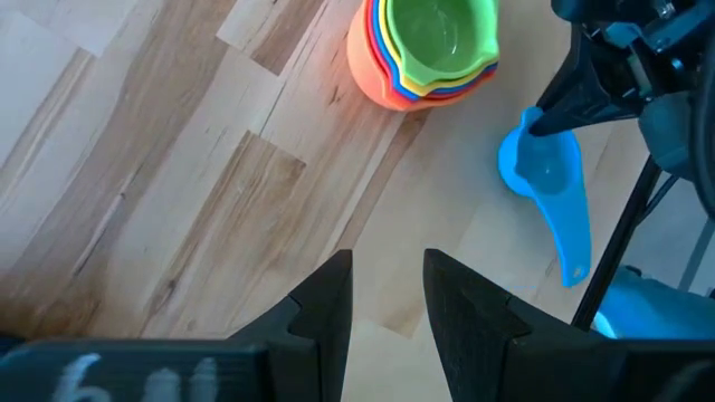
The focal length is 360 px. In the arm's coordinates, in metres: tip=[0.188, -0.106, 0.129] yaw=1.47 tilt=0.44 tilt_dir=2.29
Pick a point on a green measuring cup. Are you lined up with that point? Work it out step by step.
Green measuring cup: pixel (442, 29)
Where the gripper would land: (310, 225)
Gap right in the picture ≈ 0.075 m
Gap up in the picture ≈ 0.122 m
Picture right, in the arm's axes = (cos(yaw), sin(yaw)) = (cos(1.47), sin(1.47)) = (0.101, 0.995)
Picture up, in the arm's axes = (-sin(yaw), cos(yaw)) = (-0.995, 0.101)
Move = gap right × picture right + gap up × picture up = 0.075 × (0.101, 0.995) + 0.122 × (-0.995, 0.101) = (-0.114, 0.087) m
New position = tip + move = (0.188, -0.106) + (-0.114, 0.087) = (0.074, -0.019) m
Distance to move = √((-0.114)² + 0.087²) = 0.143 m
Lined up (within 0.02 m)? 0.143 ≥ 0.02, so no
